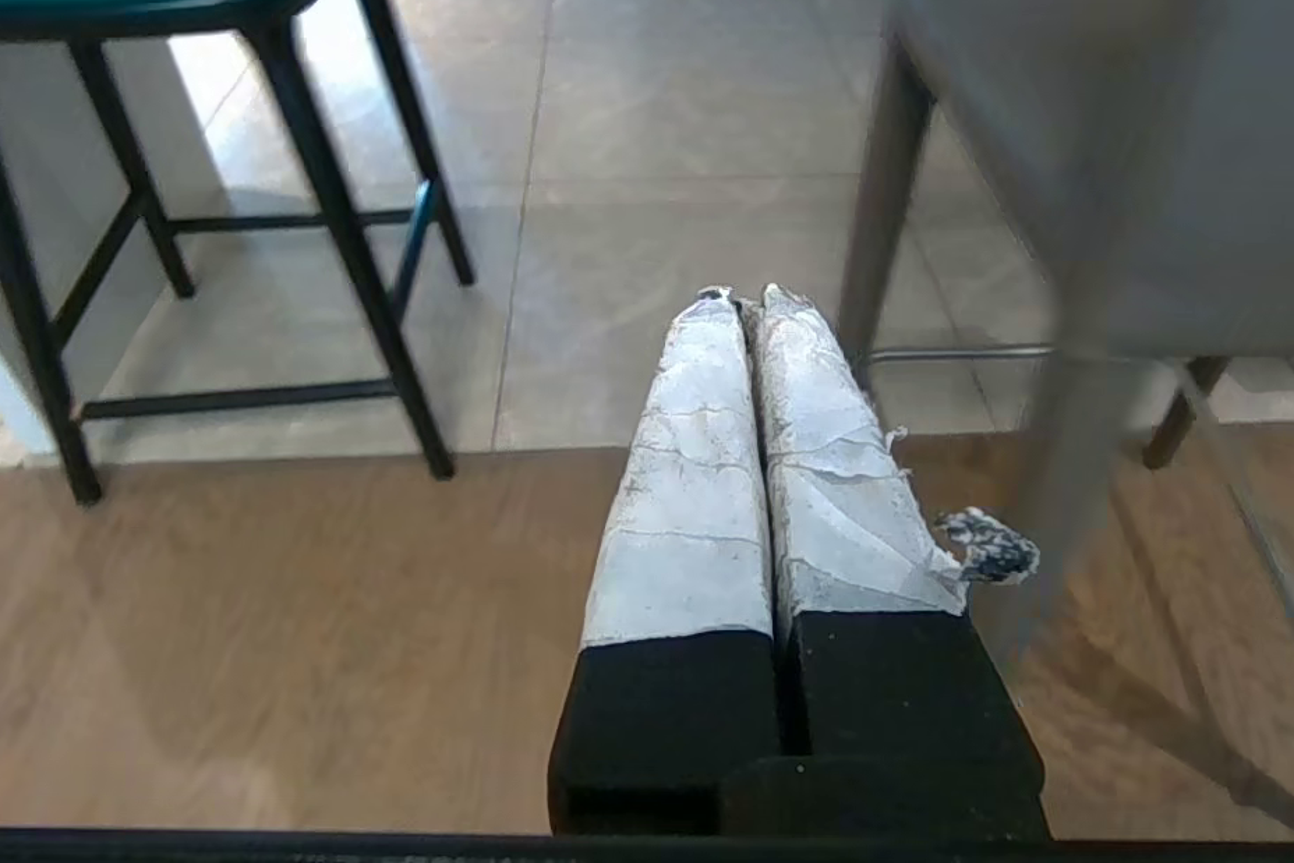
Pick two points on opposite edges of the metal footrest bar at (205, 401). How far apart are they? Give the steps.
Physical size ≈ 32.2 cm
Opposite edges: (79, 411), (394, 387)
Size in the image = √((394 − 79)² + (411 − 387)²) = 316 px
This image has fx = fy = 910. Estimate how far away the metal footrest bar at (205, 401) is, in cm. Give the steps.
Distance from the camera = focal length × physical size ÷ size in the image = 910 × 32.2 ÷ 316 = 92.7 cm
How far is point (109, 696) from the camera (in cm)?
82.9
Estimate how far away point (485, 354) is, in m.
1.167
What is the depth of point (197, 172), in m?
1.378
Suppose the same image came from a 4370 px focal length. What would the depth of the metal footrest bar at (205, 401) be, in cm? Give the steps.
Distance from the camera = focal length × physical size ÷ size in the image = 4370 × 32.2 ÷ 316 = 445.3 cm
